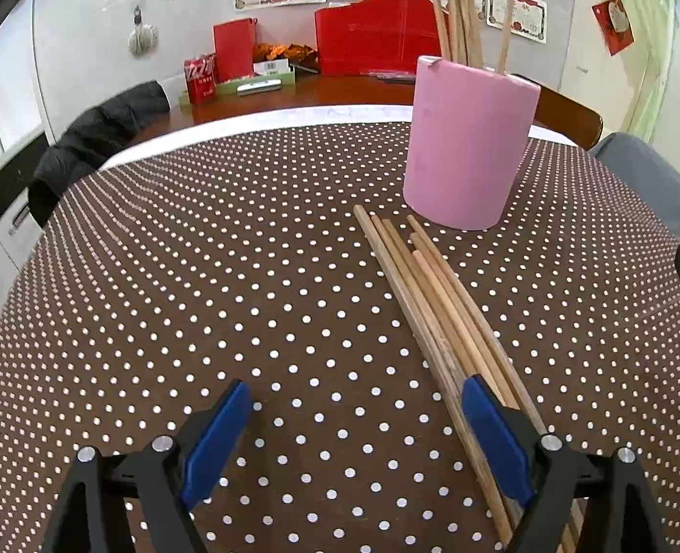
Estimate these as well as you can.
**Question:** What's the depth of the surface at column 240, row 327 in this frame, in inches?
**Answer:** 5.7 inches

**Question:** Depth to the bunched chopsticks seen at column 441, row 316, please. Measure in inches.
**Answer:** 5.6 inches

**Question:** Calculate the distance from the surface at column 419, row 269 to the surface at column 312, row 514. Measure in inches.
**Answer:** 5.2 inches

